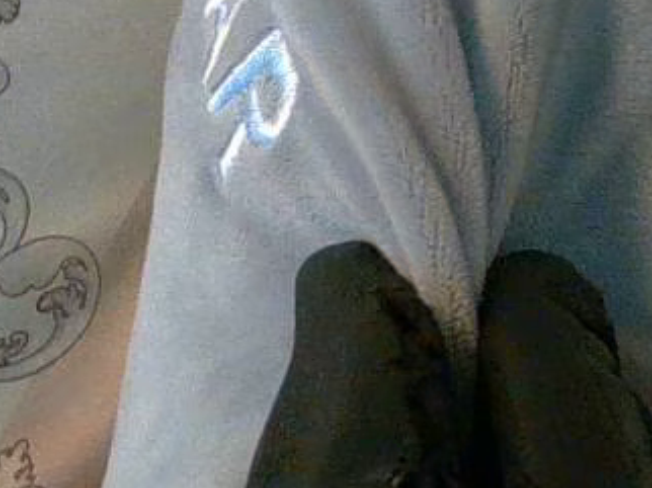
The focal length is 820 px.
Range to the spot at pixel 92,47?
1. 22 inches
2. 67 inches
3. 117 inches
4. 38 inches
1. 22 inches
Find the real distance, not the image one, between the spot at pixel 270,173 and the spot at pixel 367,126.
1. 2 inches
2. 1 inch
2. 1 inch
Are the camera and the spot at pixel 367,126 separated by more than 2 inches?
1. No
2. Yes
2. Yes
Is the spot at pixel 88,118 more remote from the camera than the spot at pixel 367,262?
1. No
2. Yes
2. Yes
